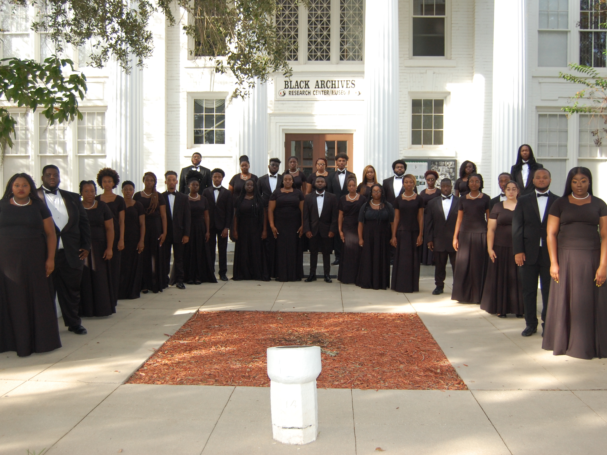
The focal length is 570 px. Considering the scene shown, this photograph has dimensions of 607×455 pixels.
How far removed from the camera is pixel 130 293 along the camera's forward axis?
9.34 m

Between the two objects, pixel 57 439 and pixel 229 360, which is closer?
pixel 57 439

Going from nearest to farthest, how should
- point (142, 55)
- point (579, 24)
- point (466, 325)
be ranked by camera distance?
1. point (466, 325)
2. point (142, 55)
3. point (579, 24)

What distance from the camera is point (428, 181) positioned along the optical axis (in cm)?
1056

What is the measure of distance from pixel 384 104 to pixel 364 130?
729 millimetres

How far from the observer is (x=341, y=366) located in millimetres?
5785

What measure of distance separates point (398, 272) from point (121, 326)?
15.9 feet

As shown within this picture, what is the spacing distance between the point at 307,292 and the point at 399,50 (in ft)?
27.9

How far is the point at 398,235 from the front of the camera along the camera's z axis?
32.7ft

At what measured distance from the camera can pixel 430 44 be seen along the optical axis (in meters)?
15.7

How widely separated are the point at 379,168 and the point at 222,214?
150 inches

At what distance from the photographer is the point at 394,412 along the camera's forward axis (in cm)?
455

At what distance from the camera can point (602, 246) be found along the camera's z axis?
19.4 ft

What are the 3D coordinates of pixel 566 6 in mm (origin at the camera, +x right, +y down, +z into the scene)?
(7020, -5912, 15233)

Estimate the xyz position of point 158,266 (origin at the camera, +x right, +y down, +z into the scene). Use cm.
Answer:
(-252, 68, 991)

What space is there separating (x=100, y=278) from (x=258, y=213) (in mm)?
4020

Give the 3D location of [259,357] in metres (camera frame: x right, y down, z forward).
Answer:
(-0.48, 1.39, 6.13)

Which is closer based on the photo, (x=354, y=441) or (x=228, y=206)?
(x=354, y=441)

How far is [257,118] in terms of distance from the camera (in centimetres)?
1362

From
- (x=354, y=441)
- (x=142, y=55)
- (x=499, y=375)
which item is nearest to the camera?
(x=354, y=441)

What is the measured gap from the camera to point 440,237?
9.73 m

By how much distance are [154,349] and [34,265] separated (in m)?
1.57
